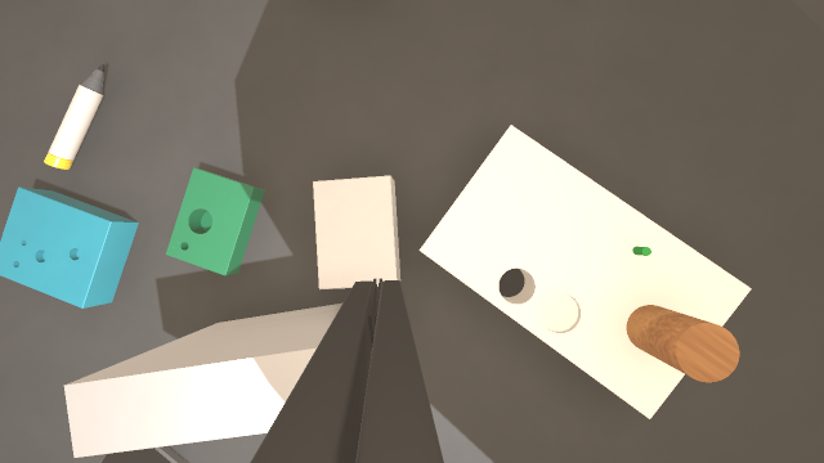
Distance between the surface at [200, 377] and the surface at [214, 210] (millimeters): 154
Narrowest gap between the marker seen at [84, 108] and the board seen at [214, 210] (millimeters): 124
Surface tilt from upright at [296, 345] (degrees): 1
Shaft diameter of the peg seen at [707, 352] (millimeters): 36
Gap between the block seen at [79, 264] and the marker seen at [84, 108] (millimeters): 25
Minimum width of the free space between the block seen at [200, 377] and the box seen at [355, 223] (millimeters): 13
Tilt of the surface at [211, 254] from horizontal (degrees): 0
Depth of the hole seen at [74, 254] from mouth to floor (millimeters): 5
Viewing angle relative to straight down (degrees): 4
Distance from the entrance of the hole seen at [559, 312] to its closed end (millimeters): 4
